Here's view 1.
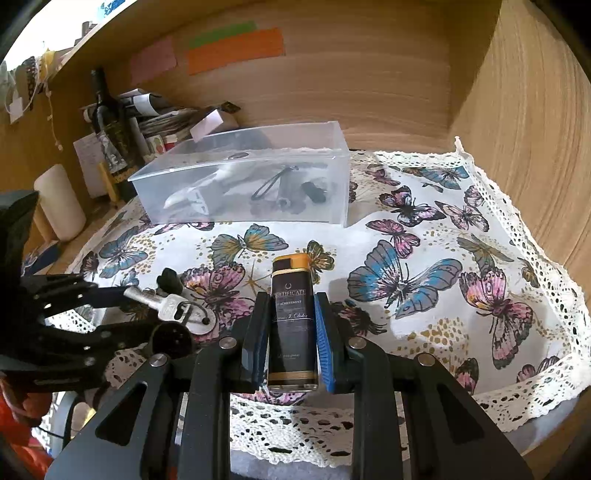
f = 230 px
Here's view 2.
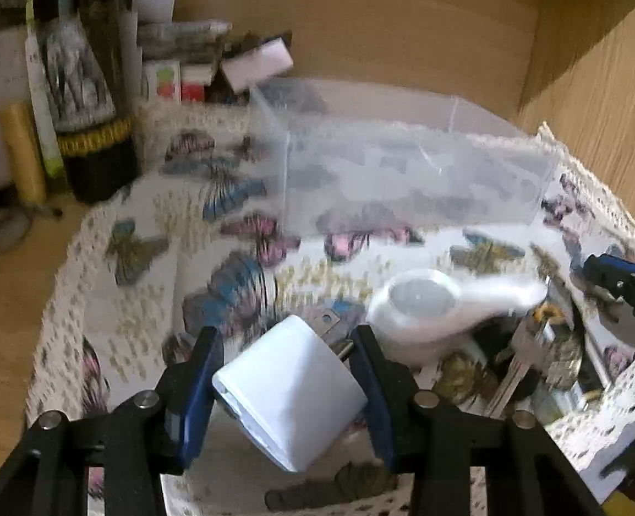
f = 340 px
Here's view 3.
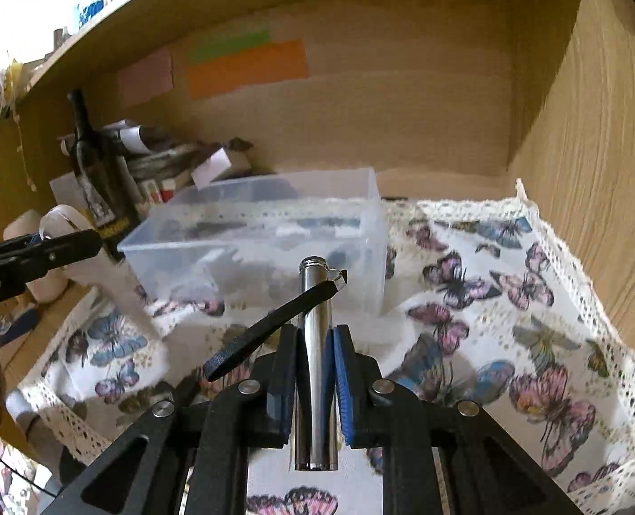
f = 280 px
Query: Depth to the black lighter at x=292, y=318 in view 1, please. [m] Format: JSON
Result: {"result_m": 0.107}
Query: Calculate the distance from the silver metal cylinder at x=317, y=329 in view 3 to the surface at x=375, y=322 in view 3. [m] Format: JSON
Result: {"result_m": 0.120}
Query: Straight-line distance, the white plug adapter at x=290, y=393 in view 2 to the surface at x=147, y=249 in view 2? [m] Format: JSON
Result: {"result_m": 0.152}
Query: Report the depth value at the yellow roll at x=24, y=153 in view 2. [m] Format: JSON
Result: {"result_m": 0.203}
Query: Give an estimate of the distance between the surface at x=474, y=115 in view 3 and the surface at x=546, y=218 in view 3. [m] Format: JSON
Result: {"result_m": 0.190}
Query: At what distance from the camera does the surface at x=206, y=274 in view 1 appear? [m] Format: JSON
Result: {"result_m": 0.195}
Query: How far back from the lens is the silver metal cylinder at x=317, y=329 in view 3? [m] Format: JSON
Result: {"result_m": 0.114}
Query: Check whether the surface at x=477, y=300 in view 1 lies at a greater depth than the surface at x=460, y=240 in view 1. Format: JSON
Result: {"result": false}
